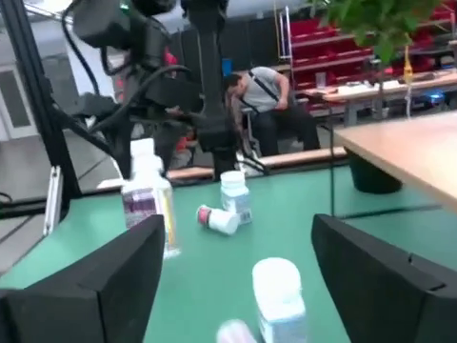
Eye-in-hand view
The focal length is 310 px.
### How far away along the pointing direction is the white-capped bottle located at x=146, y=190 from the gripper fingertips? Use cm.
23.2

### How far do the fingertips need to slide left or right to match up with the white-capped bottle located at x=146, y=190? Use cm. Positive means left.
8.3

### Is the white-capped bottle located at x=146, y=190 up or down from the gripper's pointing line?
down

